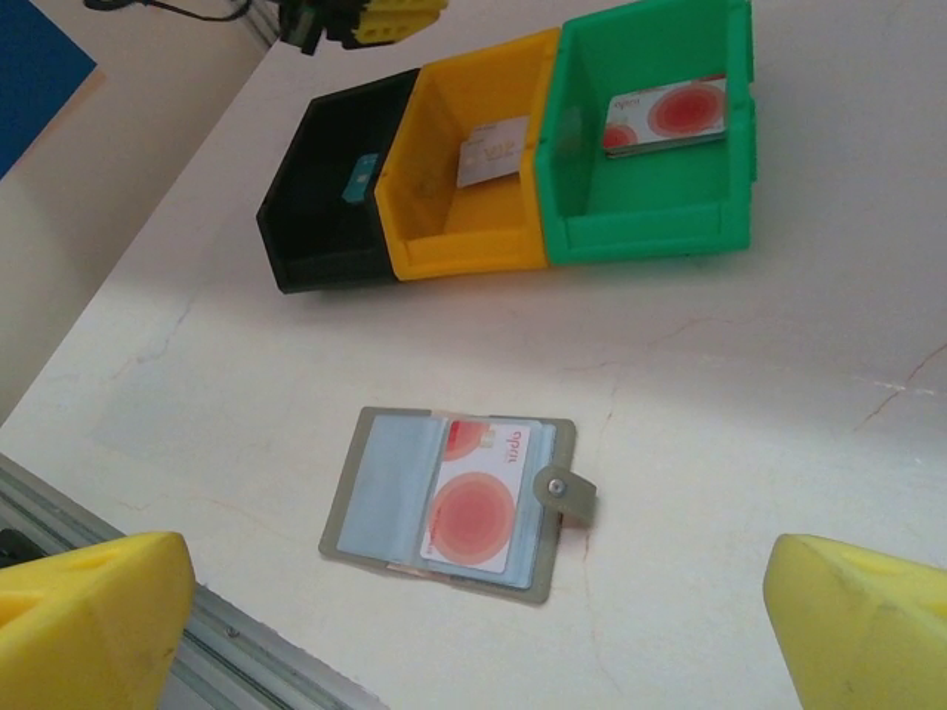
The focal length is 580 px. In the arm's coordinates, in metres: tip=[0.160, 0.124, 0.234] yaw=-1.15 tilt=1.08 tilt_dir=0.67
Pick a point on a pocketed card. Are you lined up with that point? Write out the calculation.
Pocketed card: at (474, 514)
Going straight down, the gripper lands at: (673, 661)
Gap right in the image ≈ -0.098 m
Gap up in the image ≈ 0.078 m
Image right, in the arm's axes = (cos(yaw), sin(yaw)) = (cos(-1.15), sin(-1.15)) = (0.408, -0.913)
Image up, in the arm's axes = (-sin(yaw), cos(yaw)) = (0.913, 0.408)
Move = gap right * image right + gap up * image up = -0.098 * (0.408, -0.913) + 0.078 * (0.913, 0.408) = (0.031, 0.121) m
Goal = tip + move = (0.160, 0.124) + (0.031, 0.121) = (0.191, 0.245) m
Distance to move = sqrt(0.031^2 + 0.121^2) = 0.125 m
Lined up (within 0.02 m)? 0.125 >= 0.02, so no
